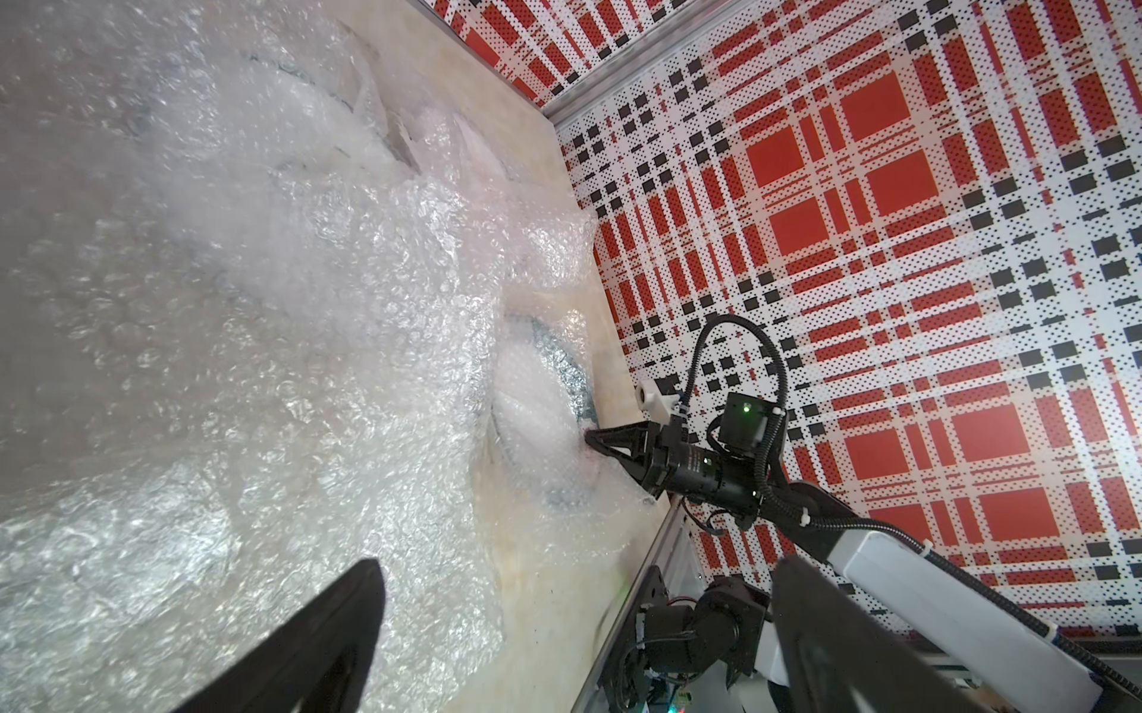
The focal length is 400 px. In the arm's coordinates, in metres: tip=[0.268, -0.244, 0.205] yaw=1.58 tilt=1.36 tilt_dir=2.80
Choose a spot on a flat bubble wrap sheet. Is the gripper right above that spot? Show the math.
Flat bubble wrap sheet: pixel (247, 308)
Where the gripper would land: (203, 638)
Error right in the picture ≈ -0.056 m (as if seen from straight overhead; perspective puts the point's pixel right of the landing spot)
Error up in the picture ≈ 0.139 m
Picture right, in the arm's axes = (cos(yaw), sin(yaw)) = (cos(1.58), sin(1.58)) = (-0.009, 1.000)
Picture up, in the arm's axes = (-sin(yaw), cos(yaw)) = (-1.000, -0.009)
Move = error right × picture right + error up × picture up = -0.056 × (-0.009, 1.000) + 0.139 × (-1.000, -0.009) = (-0.138, -0.057) m
New position = tip + move = (0.268, -0.244) + (-0.138, -0.057) = (0.130, -0.301) m
Distance to move = √((-0.138)² + (-0.057)²) = 0.149 m
Lined up (within 0.02 m)? 0.149 ≥ 0.02, so no
